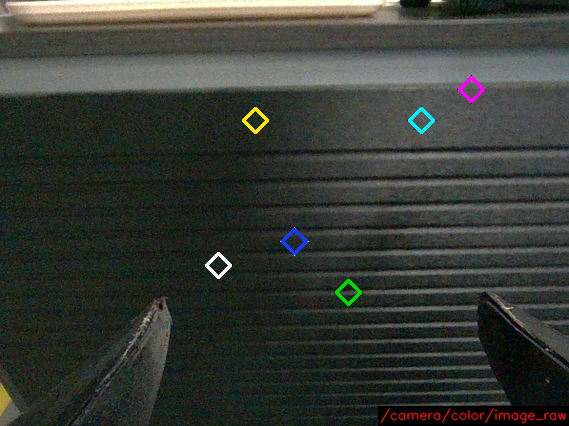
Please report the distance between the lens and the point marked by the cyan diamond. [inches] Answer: about 10.8 in
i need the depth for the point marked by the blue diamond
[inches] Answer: about 12.9 in
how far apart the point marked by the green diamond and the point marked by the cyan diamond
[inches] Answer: about 6.5 in
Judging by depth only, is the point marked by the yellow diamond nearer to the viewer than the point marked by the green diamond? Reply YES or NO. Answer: YES
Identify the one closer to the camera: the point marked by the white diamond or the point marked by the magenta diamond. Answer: the point marked by the magenta diamond
